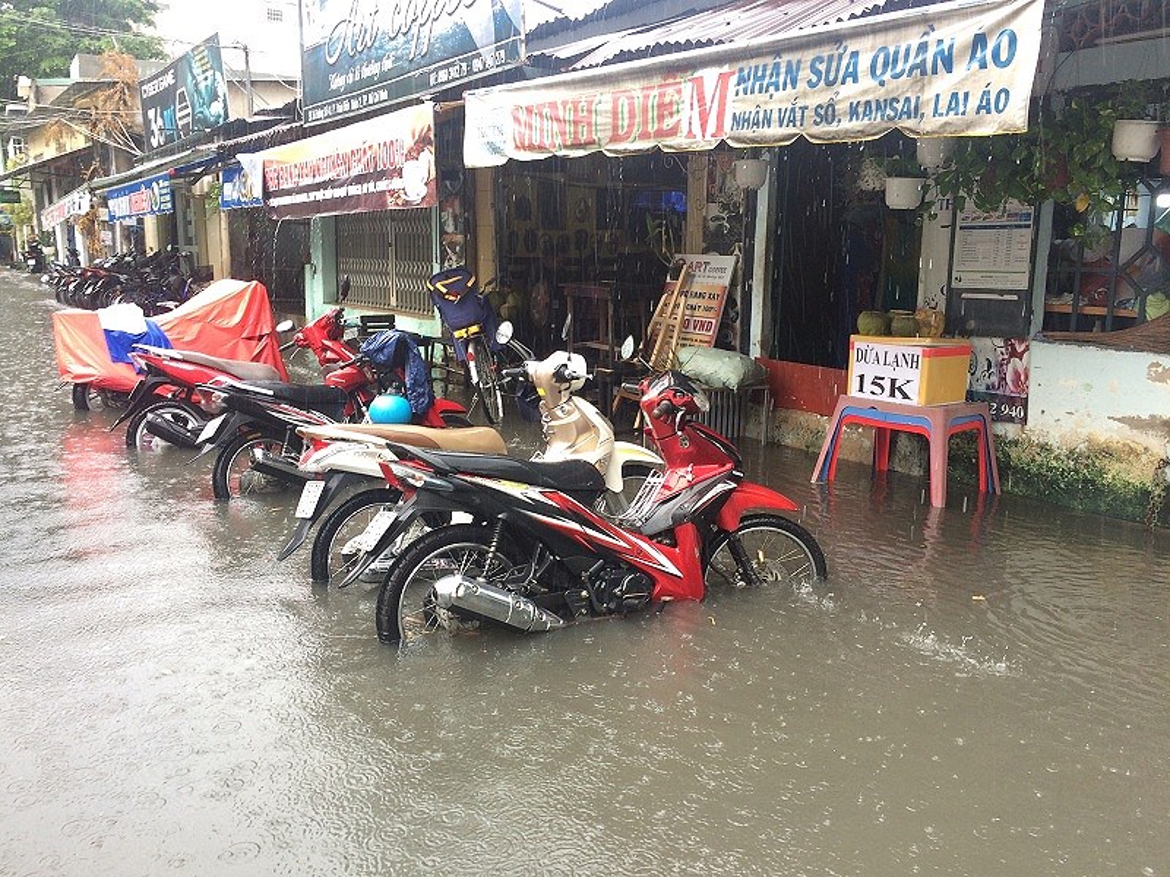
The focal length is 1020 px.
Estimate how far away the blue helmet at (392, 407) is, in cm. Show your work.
Endpoints: (367, 410), (412, 410)
Physical size ≈ 25.6 cm
Apparent size = 412 - 367 = 45 px
Depth = focal length × physical size / apparent size = 1020 × 25.6 / 45 = 580.3 cm
